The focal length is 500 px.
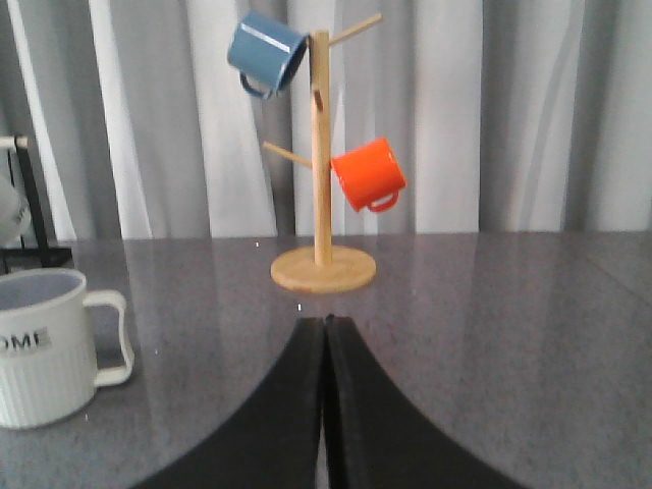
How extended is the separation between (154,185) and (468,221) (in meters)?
0.473

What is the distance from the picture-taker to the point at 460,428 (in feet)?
1.158

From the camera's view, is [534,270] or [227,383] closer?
[227,383]

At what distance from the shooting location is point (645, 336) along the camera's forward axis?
46.5cm

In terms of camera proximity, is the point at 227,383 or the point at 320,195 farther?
the point at 320,195

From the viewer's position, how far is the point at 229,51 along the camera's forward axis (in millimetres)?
542

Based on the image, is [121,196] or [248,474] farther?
[121,196]

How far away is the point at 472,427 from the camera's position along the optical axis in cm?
35.4

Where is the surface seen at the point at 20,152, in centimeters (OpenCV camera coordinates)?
(-35.7, -9.5, 59.9)

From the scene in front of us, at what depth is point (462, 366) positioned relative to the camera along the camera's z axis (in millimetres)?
426

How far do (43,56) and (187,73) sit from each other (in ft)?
0.632

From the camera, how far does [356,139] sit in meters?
0.723

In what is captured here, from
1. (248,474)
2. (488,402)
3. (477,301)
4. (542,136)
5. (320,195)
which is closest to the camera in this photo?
(248,474)

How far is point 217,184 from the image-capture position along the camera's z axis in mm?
757

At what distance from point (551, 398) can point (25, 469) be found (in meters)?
0.370

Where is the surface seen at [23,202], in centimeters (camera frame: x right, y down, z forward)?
(-35.4, -3.6, 60.0)

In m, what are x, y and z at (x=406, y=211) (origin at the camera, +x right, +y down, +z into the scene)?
(0.129, -0.033, 0.770)

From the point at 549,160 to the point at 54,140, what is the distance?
0.710 meters

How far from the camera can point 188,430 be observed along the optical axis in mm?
360

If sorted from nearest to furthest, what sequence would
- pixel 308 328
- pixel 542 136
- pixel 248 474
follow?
pixel 248 474
pixel 308 328
pixel 542 136

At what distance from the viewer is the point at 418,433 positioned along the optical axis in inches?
2.72

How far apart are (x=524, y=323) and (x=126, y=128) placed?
57.1 centimetres

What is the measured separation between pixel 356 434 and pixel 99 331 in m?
0.497
